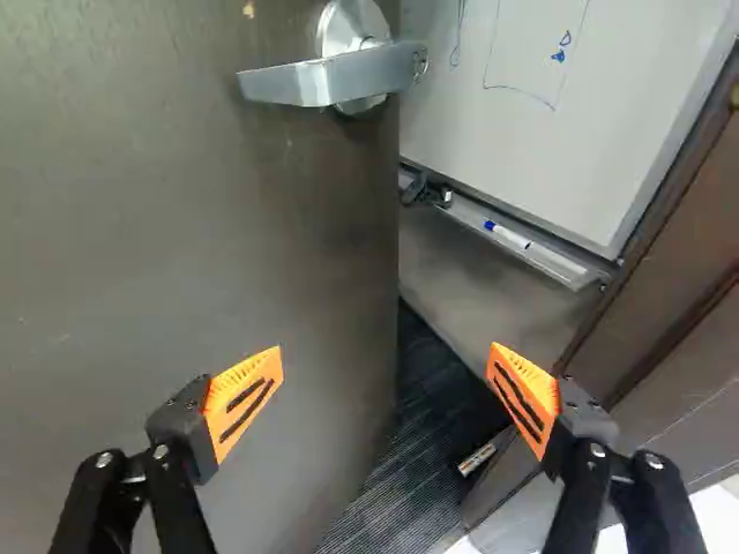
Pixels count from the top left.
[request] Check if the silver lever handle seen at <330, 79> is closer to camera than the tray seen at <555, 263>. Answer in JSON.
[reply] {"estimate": true}
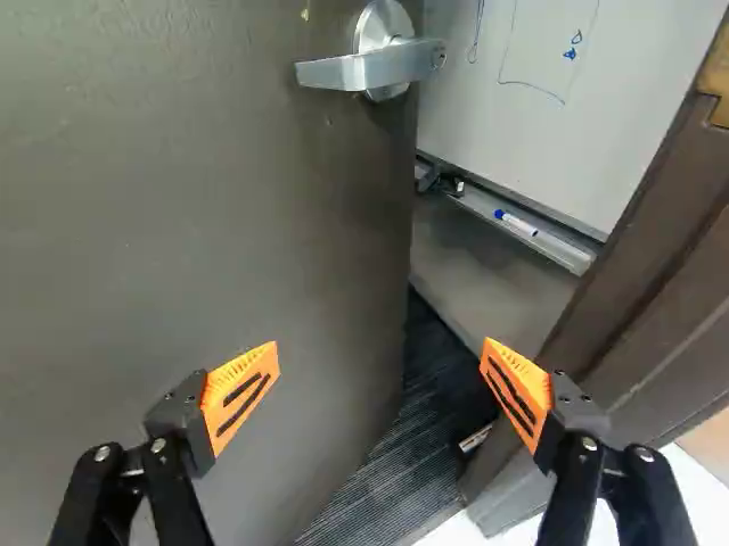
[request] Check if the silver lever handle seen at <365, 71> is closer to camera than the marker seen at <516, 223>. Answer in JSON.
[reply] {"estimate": true}
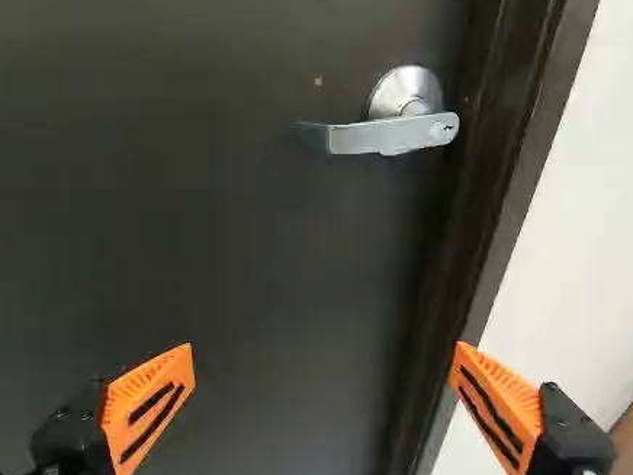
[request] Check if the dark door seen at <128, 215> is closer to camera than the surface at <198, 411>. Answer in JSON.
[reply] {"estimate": true}
